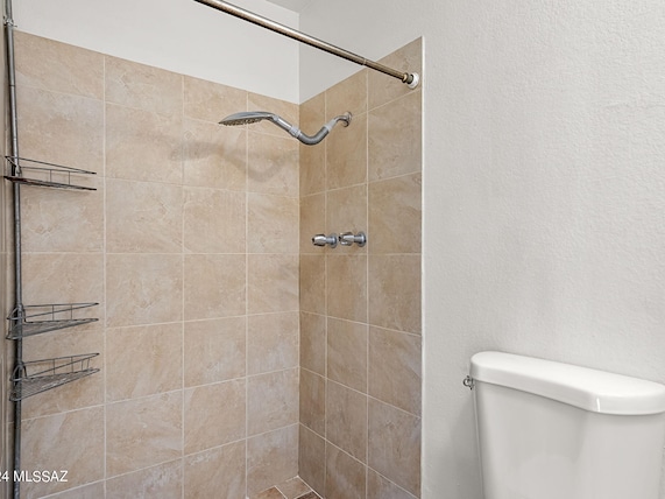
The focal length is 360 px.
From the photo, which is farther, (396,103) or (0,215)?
(396,103)

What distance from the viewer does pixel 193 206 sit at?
4.66 feet

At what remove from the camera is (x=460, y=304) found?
1.01 meters

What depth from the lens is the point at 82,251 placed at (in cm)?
122

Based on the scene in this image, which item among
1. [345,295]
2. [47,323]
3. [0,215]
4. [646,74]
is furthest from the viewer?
[345,295]

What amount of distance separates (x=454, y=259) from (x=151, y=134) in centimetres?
114

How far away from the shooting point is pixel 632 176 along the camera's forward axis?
692mm

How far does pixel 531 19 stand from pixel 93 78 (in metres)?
1.33

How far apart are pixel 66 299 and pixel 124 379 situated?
332mm

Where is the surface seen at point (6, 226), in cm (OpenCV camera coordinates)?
(-88, -6, 100)

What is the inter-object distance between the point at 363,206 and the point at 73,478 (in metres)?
1.31

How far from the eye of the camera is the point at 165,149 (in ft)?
4.49

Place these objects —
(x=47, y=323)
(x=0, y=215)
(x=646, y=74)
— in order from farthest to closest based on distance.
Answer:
(x=47, y=323) > (x=0, y=215) > (x=646, y=74)

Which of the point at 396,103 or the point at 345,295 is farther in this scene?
the point at 345,295

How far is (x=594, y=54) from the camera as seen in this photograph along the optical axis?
2.44ft

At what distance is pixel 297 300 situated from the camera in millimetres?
1687

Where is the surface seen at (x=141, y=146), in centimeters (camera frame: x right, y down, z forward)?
(-69, -37, 132)

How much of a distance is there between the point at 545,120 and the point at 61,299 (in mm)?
1472

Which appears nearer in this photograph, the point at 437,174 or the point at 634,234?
the point at 634,234

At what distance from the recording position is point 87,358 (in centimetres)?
121

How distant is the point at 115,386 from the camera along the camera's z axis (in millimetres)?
1264

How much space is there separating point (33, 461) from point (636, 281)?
1.67 meters

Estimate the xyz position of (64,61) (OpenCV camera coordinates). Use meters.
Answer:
(-0.87, -0.61, 1.20)
